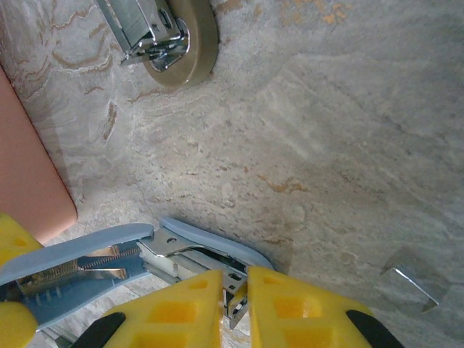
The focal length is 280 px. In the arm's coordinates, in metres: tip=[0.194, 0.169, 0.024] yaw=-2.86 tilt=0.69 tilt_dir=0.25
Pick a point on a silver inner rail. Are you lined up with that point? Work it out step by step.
Silver inner rail: pixel (190, 255)
Spot straight below the gripper: (236, 281)
Gap right in the image ≈ -0.023 m
Gap up in the image ≈ -0.002 m
Image right, in the arm's axes = (cos(yaw), sin(yaw)) = (cos(-2.86), sin(-2.86)) = (-0.961, -0.278)
Image up, in the arm's axes = (-sin(yaw), cos(yaw)) = (0.278, -0.961)
Move = gap right × image right + gap up × image up = -0.023 × (-0.961, -0.278) + (-0.002) × (0.278, -0.961) = (0.022, 0.008) m
New position = tip + move = (0.194, 0.169) + (0.022, 0.008) = (0.216, 0.177) m
Length of the move = √(0.022² + 0.008²) = 0.023 m
Lined up (within 0.02 m)? 0.023 ≥ 0.02, so no
